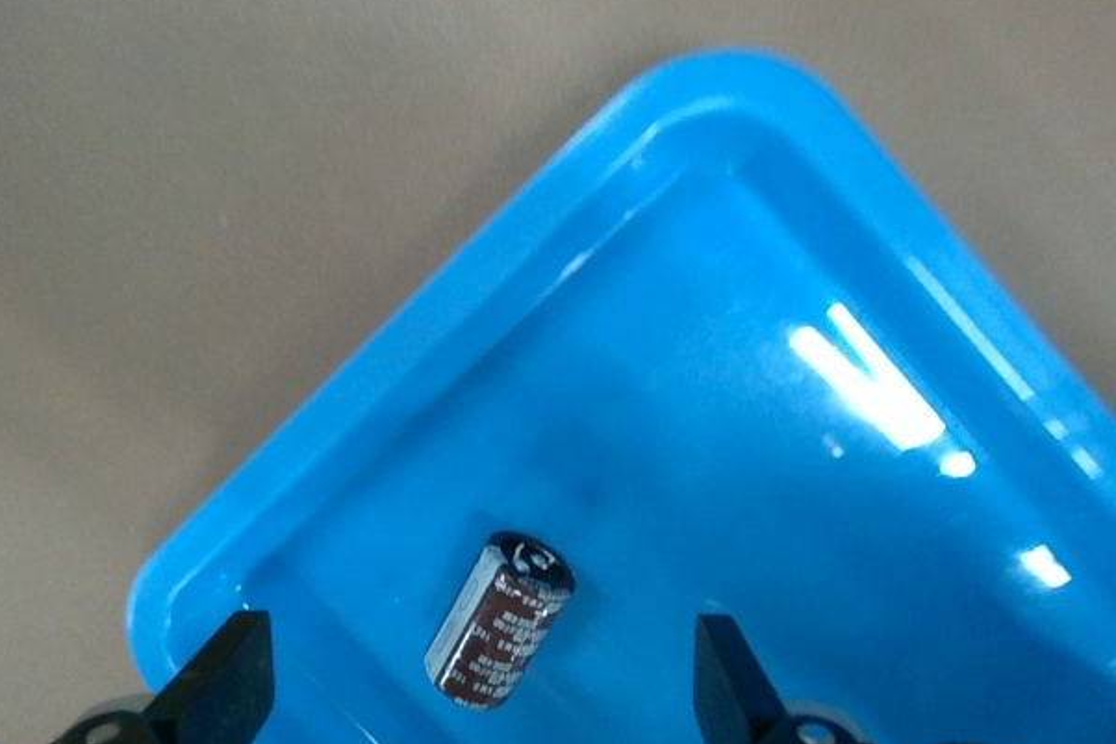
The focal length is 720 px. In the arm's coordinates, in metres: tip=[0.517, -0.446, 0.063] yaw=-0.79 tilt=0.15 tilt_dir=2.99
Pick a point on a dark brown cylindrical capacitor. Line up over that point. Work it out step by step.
Dark brown cylindrical capacitor: pixel (519, 585)
Spot straight below the gripper: (510, 571)
Offset right in the image ≈ 0.003 m
Offset up in the image ≈ -0.004 m
Image right, in the arm's axes = (cos(yaw), sin(yaw)) = (cos(-0.79), sin(-0.79)) = (0.704, -0.710)
Image up, in the arm's axes = (-sin(yaw), cos(yaw)) = (0.710, 0.704)
Move = offset right × image right + offset up × image up = 0.003 × (0.704, -0.710) + (-0.004) × (0.710, 0.704) = (-0.001, -0.005) m
Target = tip + move = (0.517, -0.446) + (-0.001, -0.005) = (0.516, -0.451) m
Length of the move = √((-0.001)² + (-0.005)²) = 0.005 m
Lined up already (within 0.02 m)? 0.005 < 0.02, so yes
